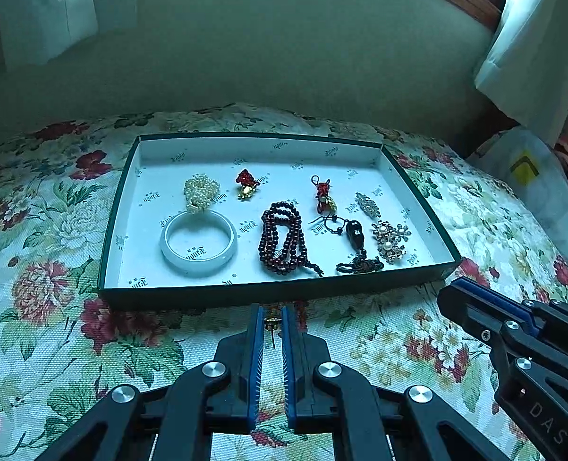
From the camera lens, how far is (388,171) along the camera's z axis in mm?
385

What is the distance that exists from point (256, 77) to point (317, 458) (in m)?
0.573

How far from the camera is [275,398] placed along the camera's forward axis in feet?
0.591

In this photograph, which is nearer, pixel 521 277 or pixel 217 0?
pixel 521 277

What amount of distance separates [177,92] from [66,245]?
0.361 m

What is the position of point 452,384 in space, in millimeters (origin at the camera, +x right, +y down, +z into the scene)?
(154, 137, 203)

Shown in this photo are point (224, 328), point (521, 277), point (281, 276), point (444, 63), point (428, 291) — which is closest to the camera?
point (224, 328)

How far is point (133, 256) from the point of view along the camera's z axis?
23.4 centimetres

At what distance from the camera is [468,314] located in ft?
0.377

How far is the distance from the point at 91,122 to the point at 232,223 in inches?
15.16

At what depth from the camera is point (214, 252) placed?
0.255m

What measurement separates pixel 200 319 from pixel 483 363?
0.277m

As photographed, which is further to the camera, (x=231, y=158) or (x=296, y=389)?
(x=231, y=158)

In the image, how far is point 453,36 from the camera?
49.4 cm

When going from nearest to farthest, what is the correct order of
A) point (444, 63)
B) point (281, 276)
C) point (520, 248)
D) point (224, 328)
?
point (224, 328)
point (281, 276)
point (520, 248)
point (444, 63)

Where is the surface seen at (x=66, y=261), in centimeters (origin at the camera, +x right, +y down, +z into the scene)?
(-20.2, 2.7, 21.4)

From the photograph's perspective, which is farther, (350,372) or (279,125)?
(279,125)

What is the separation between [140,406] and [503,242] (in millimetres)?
496

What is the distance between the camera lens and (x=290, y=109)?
0.562 m

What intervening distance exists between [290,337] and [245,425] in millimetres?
38

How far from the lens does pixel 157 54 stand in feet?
1.359

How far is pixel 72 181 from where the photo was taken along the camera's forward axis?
0.284 meters

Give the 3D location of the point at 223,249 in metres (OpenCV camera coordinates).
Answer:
(-0.052, 0.016, 0.246)
